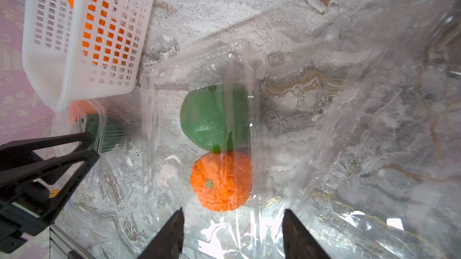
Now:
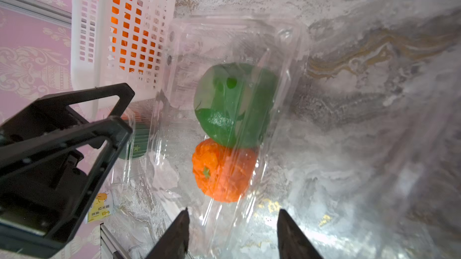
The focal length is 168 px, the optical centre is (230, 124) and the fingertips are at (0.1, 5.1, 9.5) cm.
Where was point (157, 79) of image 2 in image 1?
[130, 76]
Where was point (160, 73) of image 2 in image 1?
[134, 70]
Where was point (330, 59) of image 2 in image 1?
[281, 83]
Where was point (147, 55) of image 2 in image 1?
[122, 52]
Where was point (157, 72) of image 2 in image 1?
[131, 69]
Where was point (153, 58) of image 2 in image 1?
[127, 55]
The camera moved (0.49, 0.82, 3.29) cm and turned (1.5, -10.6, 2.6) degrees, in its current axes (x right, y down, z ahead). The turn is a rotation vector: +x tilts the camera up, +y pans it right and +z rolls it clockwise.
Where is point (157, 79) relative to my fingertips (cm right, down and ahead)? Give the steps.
In image 1: (130, 76)
Lens distortion: small
With the camera's turn undone = (130, 76) rotated by (-1.5, 10.6, -2.6) degrees = (167, 88)
Parallax in x = 167 - 157 = 10 px
Pixels from centre = 167 - 230 = -63 px
Depth = (focal length * move right - pixels from centre * move ahead) / parallax = (168 * 0.49 - (-63) * 3.29) / 10 = (82.32 - (-207.27)) / 10 = 289.59 / 10 = 29.0 cm
Right of the camera ~ -12.6 cm
Down from the camera ~ -7.3 cm
Offset = (right, down, depth) - fingertips = (-12.6, -7.3, 29.0) - (0.1, 5.1, 9.5) = (-12.7, -12.4, 19.5) cm
Between the fingers? no
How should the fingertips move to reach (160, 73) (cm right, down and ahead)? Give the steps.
In image 1: (134, 70)
Lens distortion: small
With the camera's turn undone = (134, 70) rotated by (-1.5, 10.6, -2.6) degrees = (170, 82)
Parallax in x = 170 - 160 = 10 px
Pixels from centre = 170 - 230 = -60 px
Depth = (focal length * move right - pixels from centre * move ahead) / parallax = (168 * 0.49 - (-60) * 3.29) / 10 = (82.32 - (-197.4)) / 10 = 279.72 / 10 = 28.0 cm
Right of the camera ~ -11.6 cm
Down from the camera ~ -8.0 cm
Offset = (right, down, depth) - fingertips = (-11.6, -8.0, 28.0) - (0.1, 5.1, 9.5) = (-11.7, -13.1, 18.5) cm
Between the fingers? no
